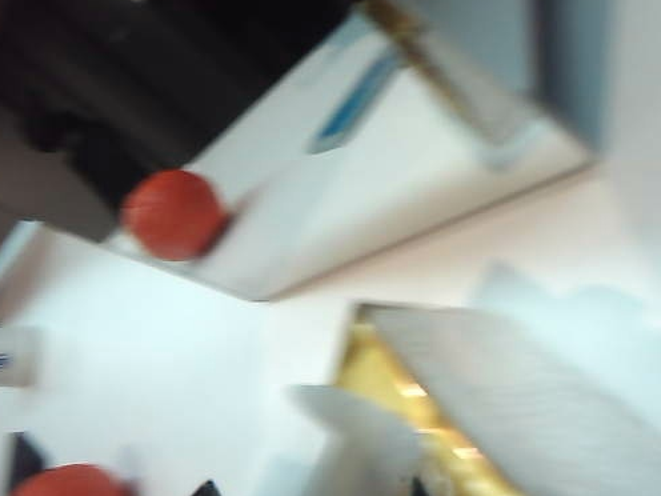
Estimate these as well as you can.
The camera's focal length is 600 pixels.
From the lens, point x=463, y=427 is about 119 millimeters away.
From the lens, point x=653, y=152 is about 160 millimeters away.
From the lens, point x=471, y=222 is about 212 millimeters away.
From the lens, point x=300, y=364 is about 284 millimeters away.
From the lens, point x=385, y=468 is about 128 millimeters away.
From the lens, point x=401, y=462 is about 127 millimeters away.
